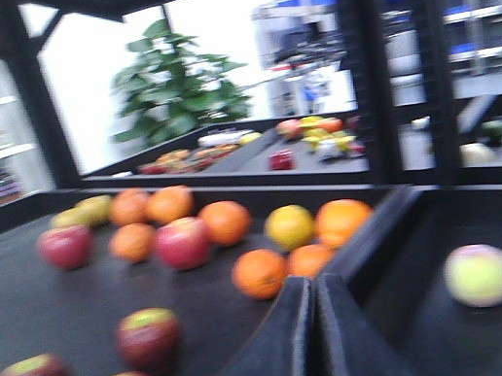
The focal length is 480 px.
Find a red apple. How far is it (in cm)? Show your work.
Location: (65, 247)
Edges: (64, 227), (64, 268)
Apparent size = 268 - 227 = 41 px
Real size ≈ 8.2 cm
Depth = focal length · real size / apparent size = 480 · 8.2 / 41 = 96.0 cm
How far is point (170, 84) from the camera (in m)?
2.920
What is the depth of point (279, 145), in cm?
179.4
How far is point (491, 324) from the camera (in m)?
0.576
